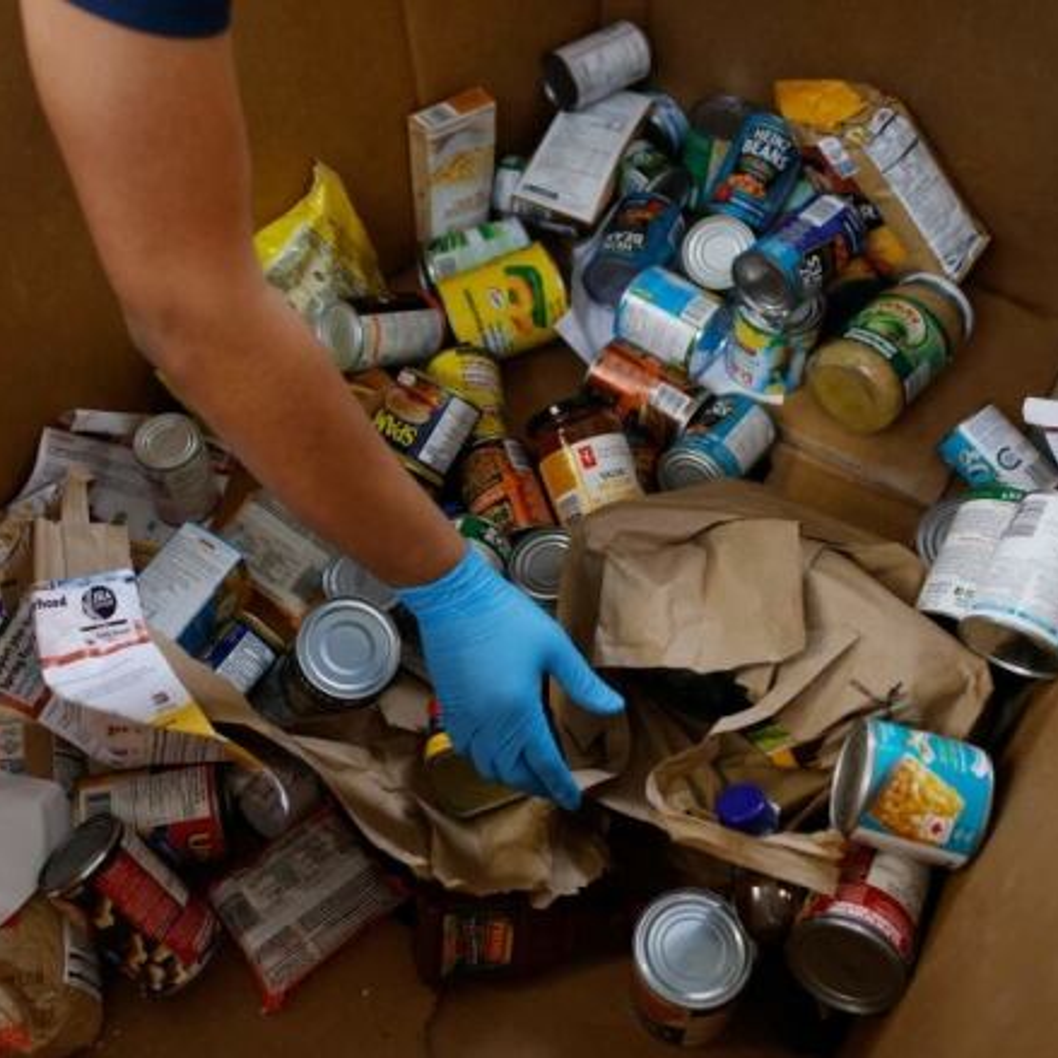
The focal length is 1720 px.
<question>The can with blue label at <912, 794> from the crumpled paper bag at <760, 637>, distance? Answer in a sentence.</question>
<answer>They're about 149 mm apart.</answer>
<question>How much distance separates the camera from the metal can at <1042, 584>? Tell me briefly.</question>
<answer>Looks like 1031 mm.</answer>
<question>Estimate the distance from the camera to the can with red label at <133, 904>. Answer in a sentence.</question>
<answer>Its depth is about 1148 mm.</answer>
